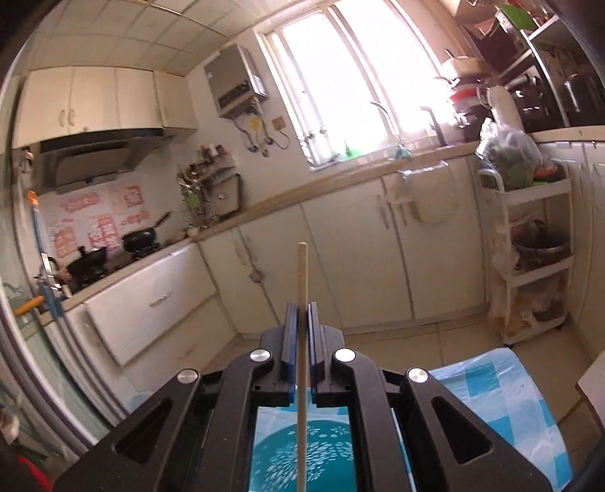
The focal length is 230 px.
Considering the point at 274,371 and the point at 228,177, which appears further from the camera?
the point at 228,177

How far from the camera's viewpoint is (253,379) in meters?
0.070

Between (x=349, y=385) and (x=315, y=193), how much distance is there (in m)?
0.944

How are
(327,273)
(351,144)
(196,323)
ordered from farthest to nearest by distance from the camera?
(351,144) → (196,323) → (327,273)

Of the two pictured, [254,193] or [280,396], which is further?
[254,193]

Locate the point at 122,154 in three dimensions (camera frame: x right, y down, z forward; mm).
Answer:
(-1203, -660, 1105)

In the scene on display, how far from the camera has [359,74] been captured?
117.6 centimetres

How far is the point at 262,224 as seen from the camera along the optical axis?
1106 millimetres

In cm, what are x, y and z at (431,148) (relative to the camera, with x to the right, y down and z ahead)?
(74.6, -60.3, 109.2)

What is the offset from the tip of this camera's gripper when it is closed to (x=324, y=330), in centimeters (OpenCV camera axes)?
(0.9, -0.3, -3.3)

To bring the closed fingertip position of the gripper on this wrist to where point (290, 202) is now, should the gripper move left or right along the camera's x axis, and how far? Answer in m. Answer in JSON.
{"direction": "left", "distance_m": 0.055}

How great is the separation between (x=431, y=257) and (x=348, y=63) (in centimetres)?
137.0

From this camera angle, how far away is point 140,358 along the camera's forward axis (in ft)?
2.692

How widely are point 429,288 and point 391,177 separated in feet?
1.665

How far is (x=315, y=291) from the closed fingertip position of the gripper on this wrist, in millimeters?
1015

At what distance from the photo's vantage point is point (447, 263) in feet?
2.748

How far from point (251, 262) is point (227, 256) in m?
0.161

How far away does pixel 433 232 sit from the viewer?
0.824 m

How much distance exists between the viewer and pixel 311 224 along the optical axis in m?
1.016

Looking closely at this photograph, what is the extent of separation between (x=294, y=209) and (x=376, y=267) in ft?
1.453

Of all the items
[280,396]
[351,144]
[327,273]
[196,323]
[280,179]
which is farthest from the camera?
[280,179]

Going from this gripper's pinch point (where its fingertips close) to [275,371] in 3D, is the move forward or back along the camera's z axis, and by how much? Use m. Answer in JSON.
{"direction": "back", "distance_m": 0.054}

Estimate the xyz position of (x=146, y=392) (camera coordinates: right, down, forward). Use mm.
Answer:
(-707, 631, 736)

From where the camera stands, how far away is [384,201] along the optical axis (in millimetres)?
865

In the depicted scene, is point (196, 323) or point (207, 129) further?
point (207, 129)

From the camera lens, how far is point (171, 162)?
5.569 feet

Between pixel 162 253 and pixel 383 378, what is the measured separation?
1265mm
